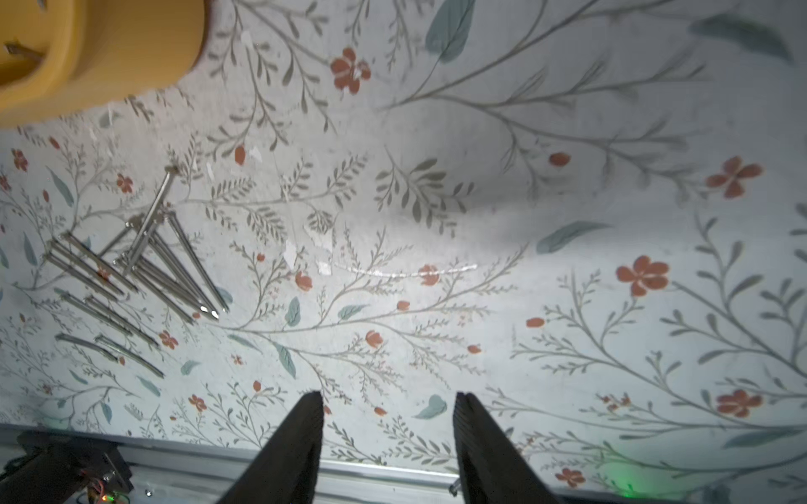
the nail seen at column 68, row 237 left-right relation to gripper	left
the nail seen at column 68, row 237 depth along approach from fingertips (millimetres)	148
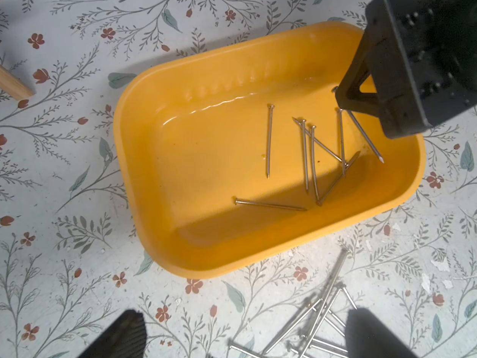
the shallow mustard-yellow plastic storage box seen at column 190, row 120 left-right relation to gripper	left
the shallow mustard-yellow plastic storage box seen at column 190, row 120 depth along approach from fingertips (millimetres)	201
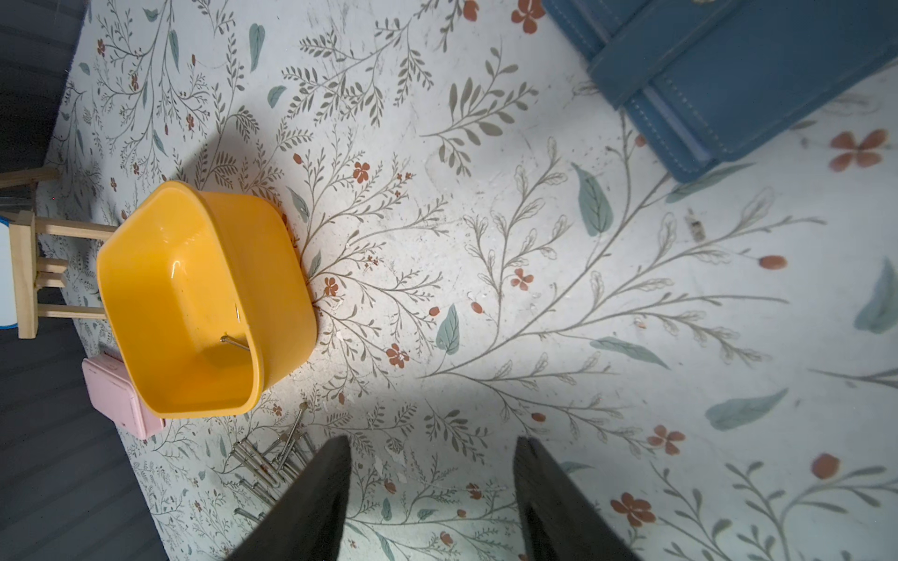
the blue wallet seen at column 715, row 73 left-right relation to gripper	right
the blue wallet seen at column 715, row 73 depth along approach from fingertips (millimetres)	73
